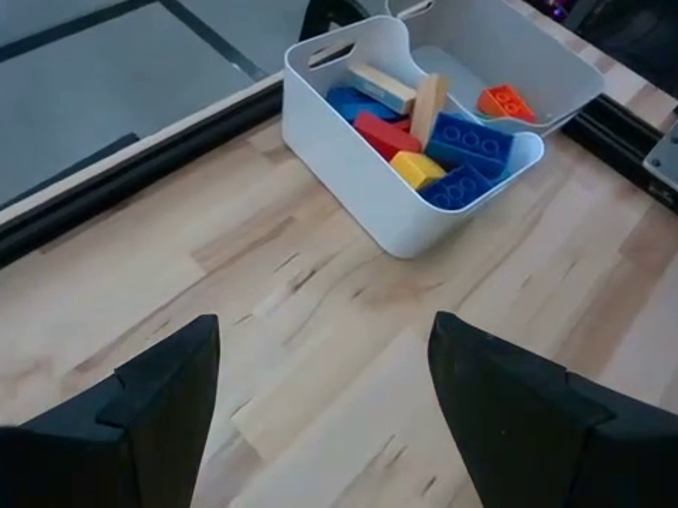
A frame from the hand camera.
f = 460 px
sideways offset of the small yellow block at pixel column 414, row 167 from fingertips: right 3.5 inches
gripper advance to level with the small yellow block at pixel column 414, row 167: 9.7 inches
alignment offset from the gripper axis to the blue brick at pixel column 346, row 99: right 2.0 inches, then up 1.9 inches
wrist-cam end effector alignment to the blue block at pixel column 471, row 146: right 5.6 inches, then up 0.6 inches
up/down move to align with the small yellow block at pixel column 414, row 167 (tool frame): up 0.1 inches
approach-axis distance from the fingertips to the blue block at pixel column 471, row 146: 11.1 inches
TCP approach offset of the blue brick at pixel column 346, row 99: 14.1 inches
